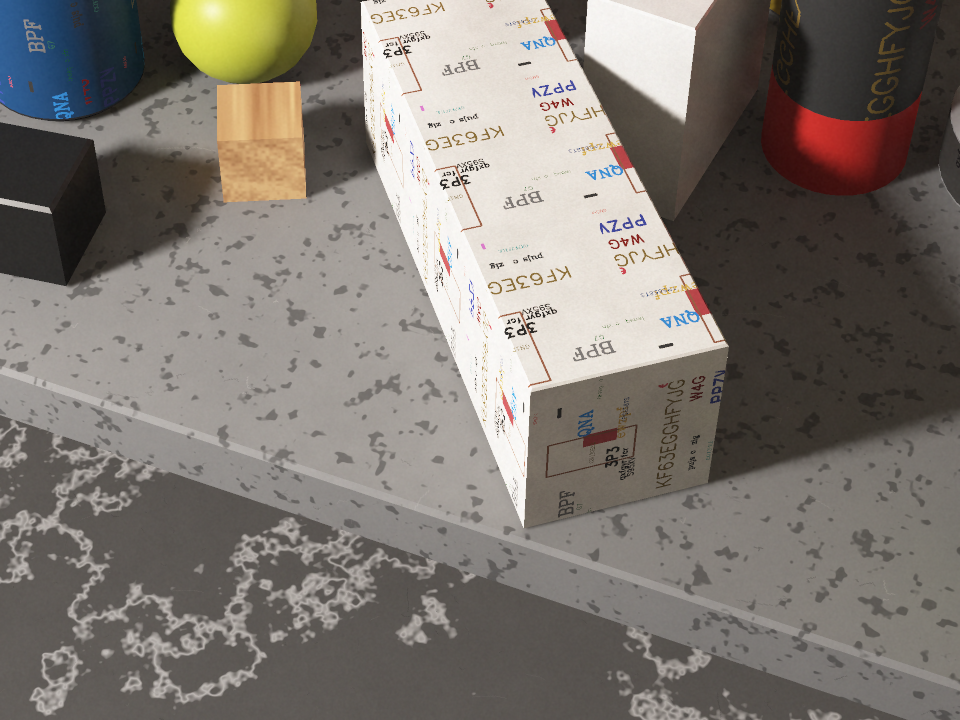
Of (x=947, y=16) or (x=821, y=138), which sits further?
(x=947, y=16)

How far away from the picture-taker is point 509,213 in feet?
2.329

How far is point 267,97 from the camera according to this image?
810 millimetres

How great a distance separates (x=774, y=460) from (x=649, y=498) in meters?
0.049

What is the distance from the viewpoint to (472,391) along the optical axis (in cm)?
74.4

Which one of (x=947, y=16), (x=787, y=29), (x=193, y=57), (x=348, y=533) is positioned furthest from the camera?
(x=348, y=533)

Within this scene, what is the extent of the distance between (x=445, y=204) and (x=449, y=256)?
22 millimetres

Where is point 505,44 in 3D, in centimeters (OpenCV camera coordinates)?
(1.0, -11.8, 77.0)

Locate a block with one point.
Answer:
(261, 141)

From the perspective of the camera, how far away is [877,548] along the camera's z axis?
709 millimetres

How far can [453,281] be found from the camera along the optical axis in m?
0.734

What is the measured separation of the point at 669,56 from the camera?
75.4cm

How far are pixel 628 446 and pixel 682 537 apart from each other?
41 millimetres

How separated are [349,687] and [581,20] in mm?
954

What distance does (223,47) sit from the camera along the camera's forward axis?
829mm

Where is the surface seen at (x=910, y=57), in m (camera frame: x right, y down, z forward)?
(0.163, -0.114, 0.777)

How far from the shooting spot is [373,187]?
0.824 meters

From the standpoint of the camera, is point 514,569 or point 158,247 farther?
point 158,247
